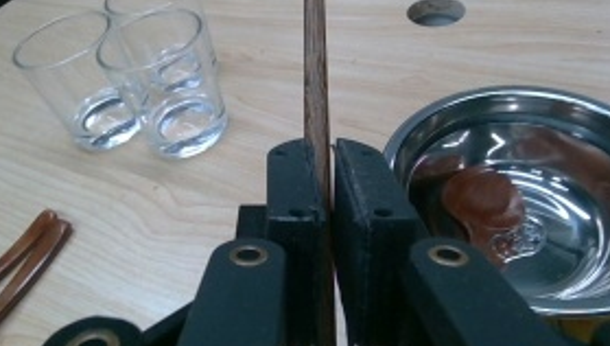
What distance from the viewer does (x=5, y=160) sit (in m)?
0.378

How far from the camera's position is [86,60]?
1.019 feet

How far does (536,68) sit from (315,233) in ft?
1.089

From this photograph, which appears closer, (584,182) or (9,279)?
(584,182)

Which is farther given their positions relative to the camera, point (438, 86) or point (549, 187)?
point (438, 86)

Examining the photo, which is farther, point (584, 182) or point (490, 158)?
point (490, 158)

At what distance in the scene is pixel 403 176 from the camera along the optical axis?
9.91 inches

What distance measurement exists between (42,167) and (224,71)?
0.550ft

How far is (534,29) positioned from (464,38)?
0.175 ft

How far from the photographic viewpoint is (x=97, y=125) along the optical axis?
0.358 m

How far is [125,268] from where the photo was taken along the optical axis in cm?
28.8

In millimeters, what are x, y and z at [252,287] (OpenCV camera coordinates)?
(-7, 15, 63)

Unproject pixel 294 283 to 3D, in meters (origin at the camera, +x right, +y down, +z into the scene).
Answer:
(-0.002, 0.018, 0.079)

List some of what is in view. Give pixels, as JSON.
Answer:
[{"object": "chopstick", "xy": [315, 51]}]

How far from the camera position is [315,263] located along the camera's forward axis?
79mm

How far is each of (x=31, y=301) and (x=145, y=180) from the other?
0.104 metres

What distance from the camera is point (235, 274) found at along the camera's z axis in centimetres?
6.5

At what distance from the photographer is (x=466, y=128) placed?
27.3 cm
